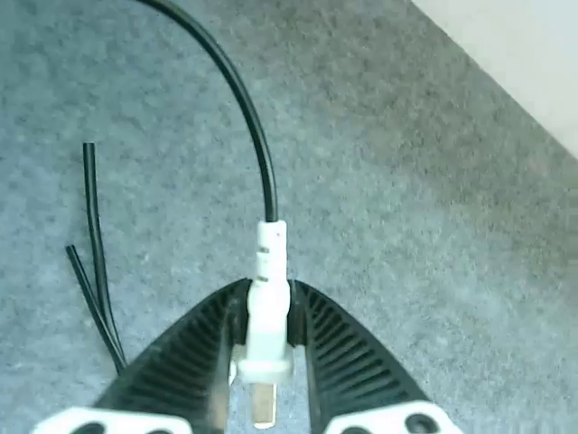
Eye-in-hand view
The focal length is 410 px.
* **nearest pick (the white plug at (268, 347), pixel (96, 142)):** the white plug at (268, 347)
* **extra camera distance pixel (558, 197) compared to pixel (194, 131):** 11.8 centimetres
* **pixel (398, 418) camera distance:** 7.7 centimetres
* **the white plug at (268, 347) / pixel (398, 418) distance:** 4.7 centimetres
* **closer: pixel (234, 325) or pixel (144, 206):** pixel (234, 325)
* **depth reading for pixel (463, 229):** 31.3 centimetres
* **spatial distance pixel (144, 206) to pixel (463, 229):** 22.9 centimetres
